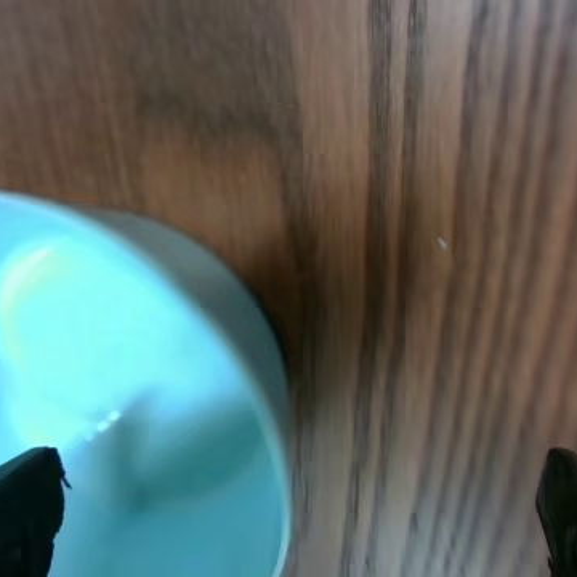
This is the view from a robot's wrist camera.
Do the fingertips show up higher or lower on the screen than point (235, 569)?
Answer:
higher
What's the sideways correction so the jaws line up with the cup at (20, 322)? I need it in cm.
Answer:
8.3 centimetres left
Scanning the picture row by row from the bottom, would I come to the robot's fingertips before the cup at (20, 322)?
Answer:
yes
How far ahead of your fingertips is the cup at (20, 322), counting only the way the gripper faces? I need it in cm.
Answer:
roughly 6.3 centimetres
